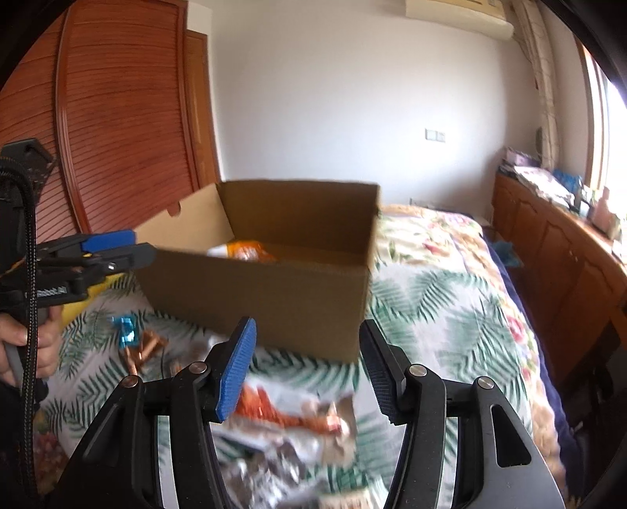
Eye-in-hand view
between pixel 185,155 and pixel 490,237 which is further from camera
(a) pixel 490,237
(b) pixel 185,155
Answer: a
Which of pixel 286,417 and pixel 452,183 is at the front, depth-wise?
(a) pixel 452,183
(b) pixel 286,417
Answer: b
Tell me if pixel 154,284 is beyond 36 cm from the camera.
(a) Yes
(b) No
Answer: b
Give the depth of pixel 329,55 relative to the camera.
(a) 283.0 cm
(b) 136.6 cm
Answer: b
How far is pixel 253,256 from where the picture was taken?
(a) 38.2 cm
(b) 7.2 cm
(c) 12.5 cm
(d) 21.9 cm
Answer: a
